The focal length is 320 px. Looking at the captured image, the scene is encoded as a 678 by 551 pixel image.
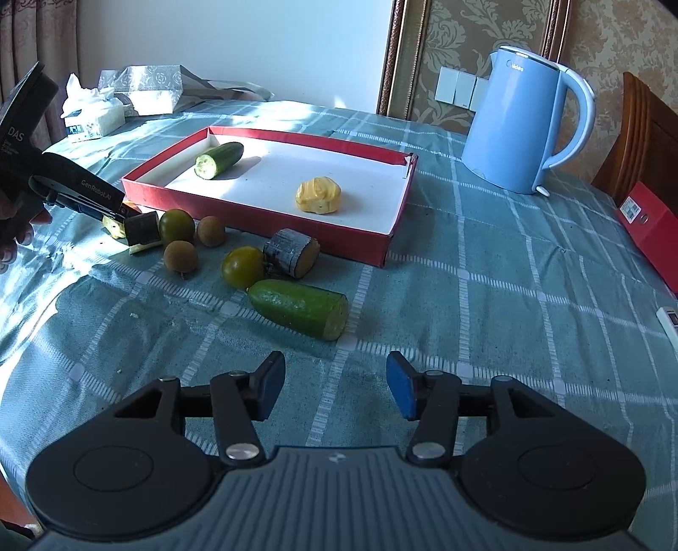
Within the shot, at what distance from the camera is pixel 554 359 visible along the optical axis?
21.9 cm

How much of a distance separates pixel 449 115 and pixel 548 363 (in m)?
0.66

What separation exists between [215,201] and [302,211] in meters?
0.09

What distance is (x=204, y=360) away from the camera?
19.5cm

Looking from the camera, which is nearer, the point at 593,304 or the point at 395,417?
the point at 395,417

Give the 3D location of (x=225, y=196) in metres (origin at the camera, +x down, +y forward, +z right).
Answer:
(-0.096, 0.332, -0.124)

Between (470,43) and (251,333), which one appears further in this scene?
(470,43)

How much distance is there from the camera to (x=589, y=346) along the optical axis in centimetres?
22.9

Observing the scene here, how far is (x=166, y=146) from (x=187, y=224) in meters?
0.30

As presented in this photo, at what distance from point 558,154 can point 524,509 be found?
517 millimetres

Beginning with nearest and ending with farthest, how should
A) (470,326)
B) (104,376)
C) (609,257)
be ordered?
(104,376) → (470,326) → (609,257)

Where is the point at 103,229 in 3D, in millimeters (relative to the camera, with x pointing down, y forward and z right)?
(-59, 282, -261)

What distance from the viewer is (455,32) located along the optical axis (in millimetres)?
513

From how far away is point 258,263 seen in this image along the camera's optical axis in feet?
0.76

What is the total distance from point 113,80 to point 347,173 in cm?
67.1

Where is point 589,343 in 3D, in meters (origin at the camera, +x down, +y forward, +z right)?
(0.059, 0.232, 0.246)

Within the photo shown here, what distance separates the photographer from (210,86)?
620 millimetres

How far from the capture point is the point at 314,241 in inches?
9.73

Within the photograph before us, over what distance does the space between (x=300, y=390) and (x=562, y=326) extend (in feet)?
0.81

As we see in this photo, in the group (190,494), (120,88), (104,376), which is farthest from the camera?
(120,88)

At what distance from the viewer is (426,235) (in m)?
0.32

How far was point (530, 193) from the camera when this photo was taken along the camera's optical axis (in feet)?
1.45
